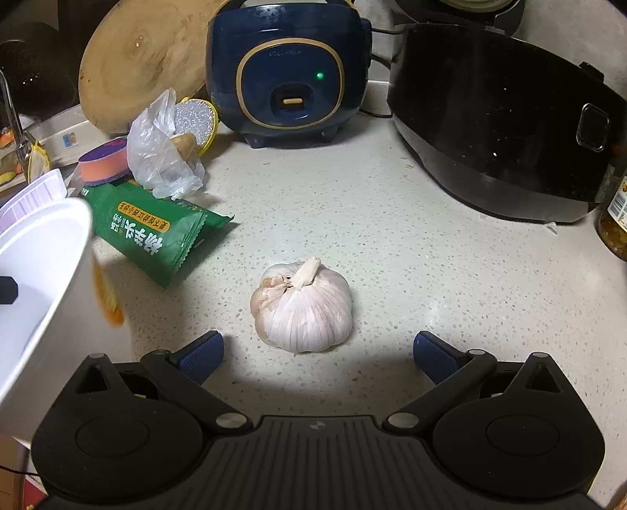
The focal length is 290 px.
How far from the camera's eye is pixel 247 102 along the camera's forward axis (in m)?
0.274

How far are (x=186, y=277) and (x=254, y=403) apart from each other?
0.104 m

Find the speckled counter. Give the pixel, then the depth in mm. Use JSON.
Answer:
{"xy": [392, 243], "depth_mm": 213}

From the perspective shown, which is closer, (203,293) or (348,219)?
(203,293)

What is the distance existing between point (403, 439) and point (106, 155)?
1.108ft

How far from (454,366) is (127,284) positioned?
21.3cm

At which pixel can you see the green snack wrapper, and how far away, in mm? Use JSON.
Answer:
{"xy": [156, 235], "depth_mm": 183}

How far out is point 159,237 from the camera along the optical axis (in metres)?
0.182

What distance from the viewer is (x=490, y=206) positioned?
0.233 m

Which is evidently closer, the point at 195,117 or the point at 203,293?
the point at 203,293

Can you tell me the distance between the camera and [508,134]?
177mm

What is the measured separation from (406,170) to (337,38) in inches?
6.70

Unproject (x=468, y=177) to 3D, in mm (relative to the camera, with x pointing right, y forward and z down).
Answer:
(130, 222, -77)

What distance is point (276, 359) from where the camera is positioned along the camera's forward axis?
148mm

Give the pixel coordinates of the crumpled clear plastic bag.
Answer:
(160,156)

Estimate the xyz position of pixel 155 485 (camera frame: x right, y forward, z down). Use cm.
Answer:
(-2.8, 3.4, 3.8)

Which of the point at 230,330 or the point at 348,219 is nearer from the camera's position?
the point at 230,330

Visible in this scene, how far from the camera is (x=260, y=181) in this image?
283 mm

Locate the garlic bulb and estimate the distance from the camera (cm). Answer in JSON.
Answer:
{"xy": [301, 308], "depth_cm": 14.0}

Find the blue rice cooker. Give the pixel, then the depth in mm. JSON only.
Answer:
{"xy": [290, 70], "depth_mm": 250}

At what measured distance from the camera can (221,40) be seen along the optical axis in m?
0.242

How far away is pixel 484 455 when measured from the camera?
4.1cm
